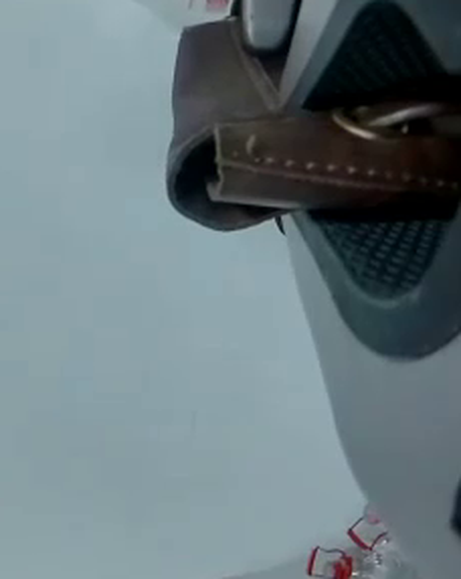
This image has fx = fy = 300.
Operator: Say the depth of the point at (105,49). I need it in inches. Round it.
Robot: 23
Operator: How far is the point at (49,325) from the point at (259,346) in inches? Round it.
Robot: 21
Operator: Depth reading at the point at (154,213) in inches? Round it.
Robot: 28
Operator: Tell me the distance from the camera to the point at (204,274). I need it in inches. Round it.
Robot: 30
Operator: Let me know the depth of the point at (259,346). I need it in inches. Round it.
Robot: 33
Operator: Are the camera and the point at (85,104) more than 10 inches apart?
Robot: yes
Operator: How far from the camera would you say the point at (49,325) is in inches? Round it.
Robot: 29
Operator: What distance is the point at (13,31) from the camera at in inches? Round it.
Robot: 20
